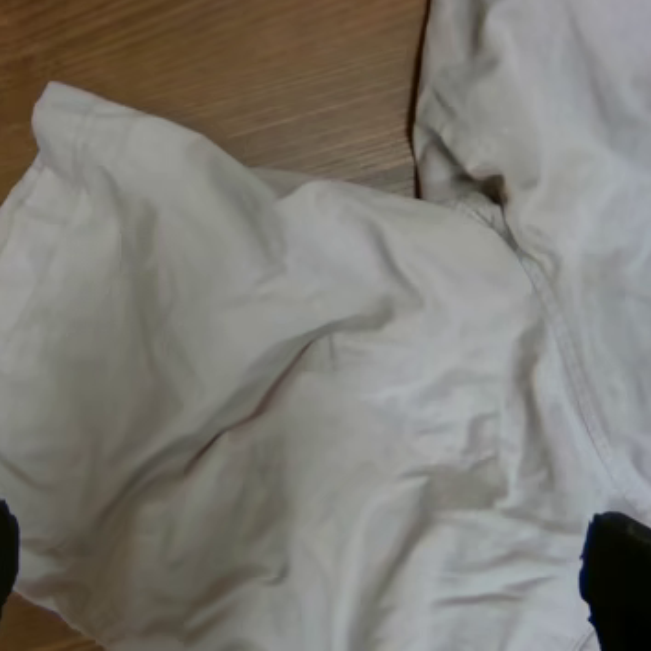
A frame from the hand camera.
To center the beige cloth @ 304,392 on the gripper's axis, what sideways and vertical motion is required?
Right by 0.1 centimeters; down by 12.2 centimeters.
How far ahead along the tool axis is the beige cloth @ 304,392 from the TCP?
23.0 centimeters.
